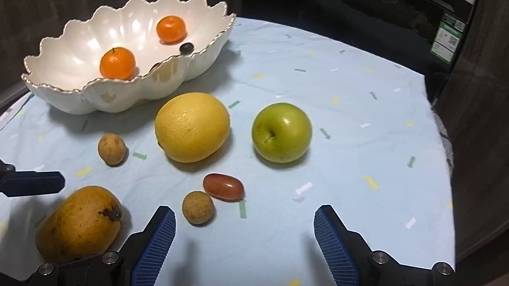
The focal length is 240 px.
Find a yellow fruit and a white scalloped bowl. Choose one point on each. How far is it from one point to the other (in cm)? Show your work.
Yellow fruit: at (192, 125), depth ≈ 16.5 cm
White scalloped bowl: at (63, 75), depth ≈ 25.8 cm
Offset in the image plane ≈ 23.0 cm
Depth offset = 25.8 - 16.5 = 9.3 cm
Total distance = √(offset in the image plane² + depth offset²) = √(23.0² + 9.3²) = 24.8 cm
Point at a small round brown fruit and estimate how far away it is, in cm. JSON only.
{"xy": [111, 148], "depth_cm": 18.0}
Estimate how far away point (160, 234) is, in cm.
9.5
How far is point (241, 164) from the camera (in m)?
0.20
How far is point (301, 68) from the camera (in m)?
0.30
